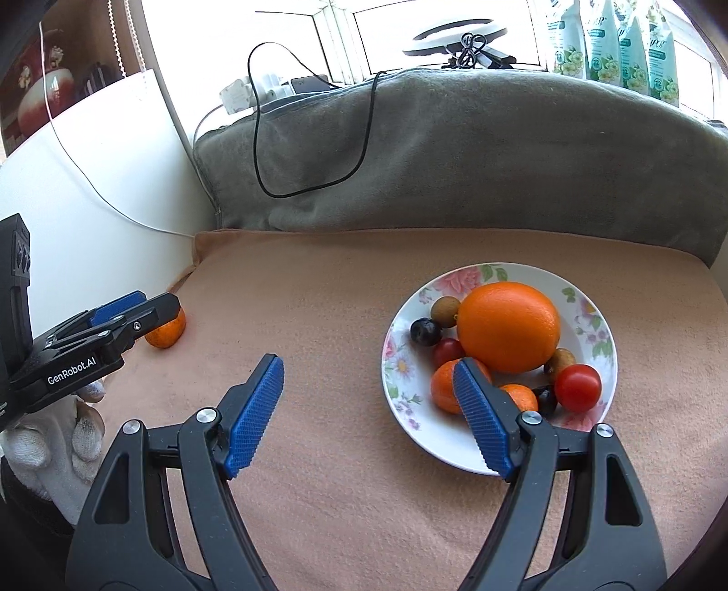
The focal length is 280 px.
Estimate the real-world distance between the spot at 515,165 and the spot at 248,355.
330 mm

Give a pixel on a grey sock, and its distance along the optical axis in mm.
no grey sock in view

